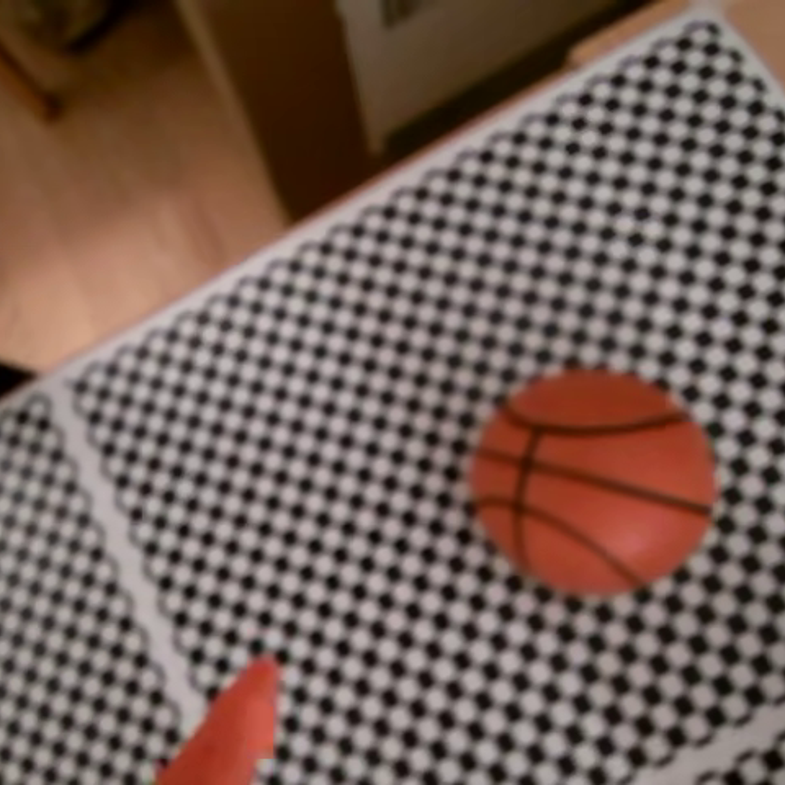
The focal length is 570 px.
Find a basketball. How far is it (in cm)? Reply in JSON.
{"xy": [592, 473], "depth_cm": 13.1}
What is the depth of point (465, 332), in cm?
20.2
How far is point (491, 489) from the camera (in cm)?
14.7
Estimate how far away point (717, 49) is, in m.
0.201
